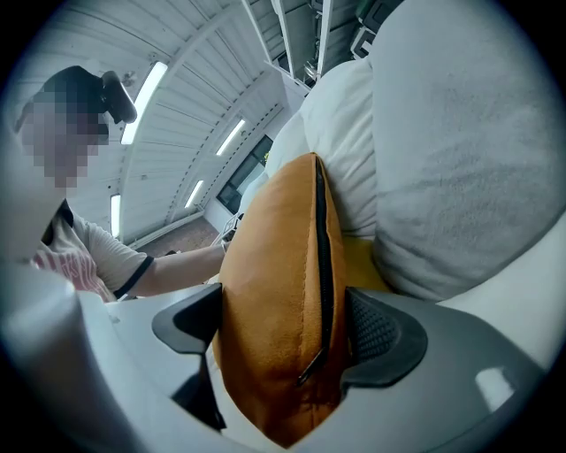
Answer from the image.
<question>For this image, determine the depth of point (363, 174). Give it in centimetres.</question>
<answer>16.7 cm</answer>
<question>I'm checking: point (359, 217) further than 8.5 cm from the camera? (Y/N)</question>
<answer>Y</answer>
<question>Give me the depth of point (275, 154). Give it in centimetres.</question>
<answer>38.8 cm</answer>
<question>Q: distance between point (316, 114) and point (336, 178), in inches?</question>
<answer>5.6 in</answer>
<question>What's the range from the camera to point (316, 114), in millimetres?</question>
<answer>221 mm</answer>
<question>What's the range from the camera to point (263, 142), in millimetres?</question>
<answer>4523 mm</answer>
